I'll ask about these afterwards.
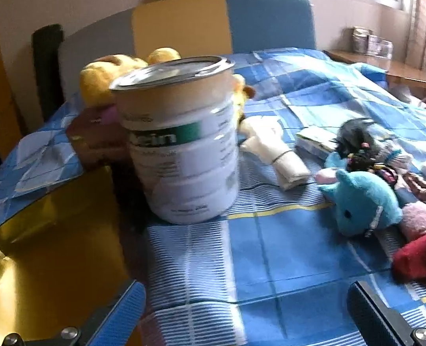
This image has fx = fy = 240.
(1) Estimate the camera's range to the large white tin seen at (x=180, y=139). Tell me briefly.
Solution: Estimated at 21.5 centimetres.
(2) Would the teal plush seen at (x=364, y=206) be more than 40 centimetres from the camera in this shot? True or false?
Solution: false
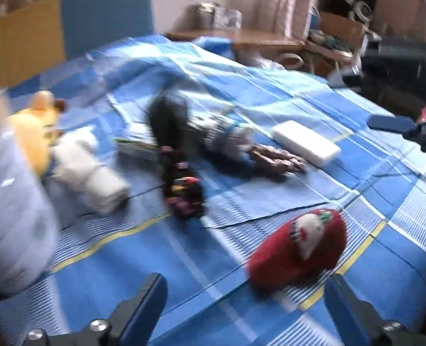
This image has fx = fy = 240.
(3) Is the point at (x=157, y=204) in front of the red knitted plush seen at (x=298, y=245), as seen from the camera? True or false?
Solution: false
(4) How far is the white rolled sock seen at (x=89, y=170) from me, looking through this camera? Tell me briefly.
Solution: Its depth is about 24.3 centimetres.
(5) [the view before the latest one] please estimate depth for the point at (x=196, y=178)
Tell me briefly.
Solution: About 24.5 centimetres.
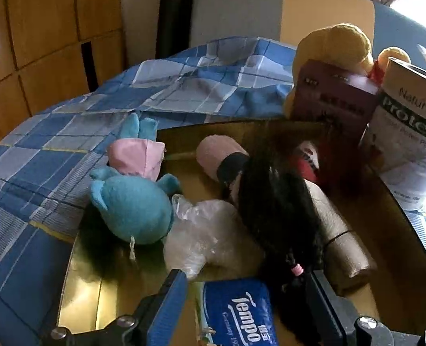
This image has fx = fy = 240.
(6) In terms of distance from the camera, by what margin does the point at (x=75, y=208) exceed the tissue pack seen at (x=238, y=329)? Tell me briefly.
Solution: Looks like 14.5 centimetres.
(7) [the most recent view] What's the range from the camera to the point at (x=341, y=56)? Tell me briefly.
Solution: It's roughly 24.9 centimetres from the lens.
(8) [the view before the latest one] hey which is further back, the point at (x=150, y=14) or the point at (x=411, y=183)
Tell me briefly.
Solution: The point at (x=150, y=14), it's more distant.
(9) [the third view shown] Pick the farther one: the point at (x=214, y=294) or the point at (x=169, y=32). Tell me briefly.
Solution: The point at (x=169, y=32) is the farther one.
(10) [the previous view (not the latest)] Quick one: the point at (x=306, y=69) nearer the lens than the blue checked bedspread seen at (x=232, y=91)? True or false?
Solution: false
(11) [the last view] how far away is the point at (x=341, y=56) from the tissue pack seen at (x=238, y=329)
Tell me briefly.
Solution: 31.2 centimetres
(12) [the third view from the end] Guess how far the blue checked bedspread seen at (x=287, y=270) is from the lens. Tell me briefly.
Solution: About 20.9 centimetres.
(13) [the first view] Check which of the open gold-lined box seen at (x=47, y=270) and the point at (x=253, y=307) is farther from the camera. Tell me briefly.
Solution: Probably the open gold-lined box seen at (x=47, y=270).
